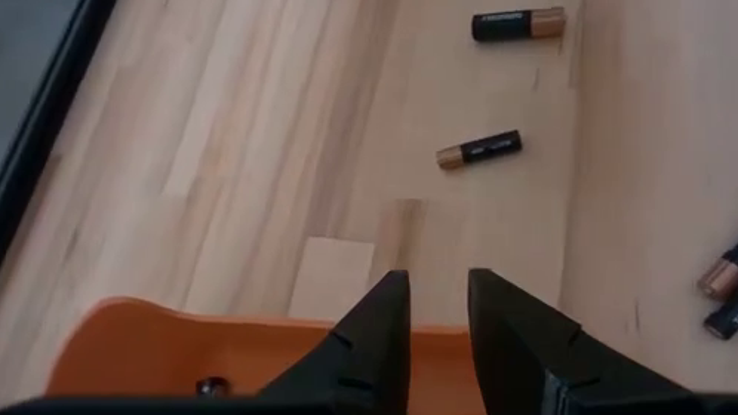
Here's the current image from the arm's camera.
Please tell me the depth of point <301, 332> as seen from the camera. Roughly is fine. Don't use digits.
Twenty centimetres.
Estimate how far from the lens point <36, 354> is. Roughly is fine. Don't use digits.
Thirty-two centimetres.
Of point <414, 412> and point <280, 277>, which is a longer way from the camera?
Point <280, 277>.
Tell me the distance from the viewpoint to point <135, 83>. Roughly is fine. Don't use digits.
Thirty-eight centimetres.
